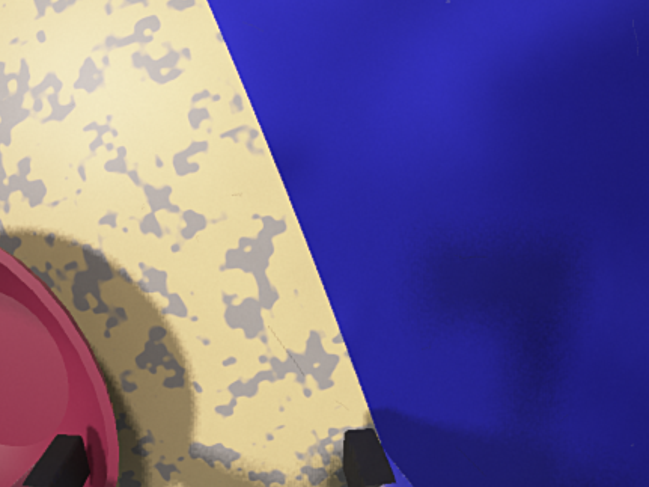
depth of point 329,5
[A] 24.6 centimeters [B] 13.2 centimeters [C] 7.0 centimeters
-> B
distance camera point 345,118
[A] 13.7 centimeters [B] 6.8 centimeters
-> A
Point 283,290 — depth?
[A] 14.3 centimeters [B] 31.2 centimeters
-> A
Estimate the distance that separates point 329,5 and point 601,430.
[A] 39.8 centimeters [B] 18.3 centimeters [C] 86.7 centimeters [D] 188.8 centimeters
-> B
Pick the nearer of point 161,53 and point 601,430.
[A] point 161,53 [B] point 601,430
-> A
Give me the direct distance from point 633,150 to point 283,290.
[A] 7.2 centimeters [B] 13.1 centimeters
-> B
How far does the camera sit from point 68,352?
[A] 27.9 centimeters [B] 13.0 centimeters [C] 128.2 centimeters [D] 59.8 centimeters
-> B
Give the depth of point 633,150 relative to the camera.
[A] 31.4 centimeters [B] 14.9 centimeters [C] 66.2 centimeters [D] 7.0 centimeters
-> B
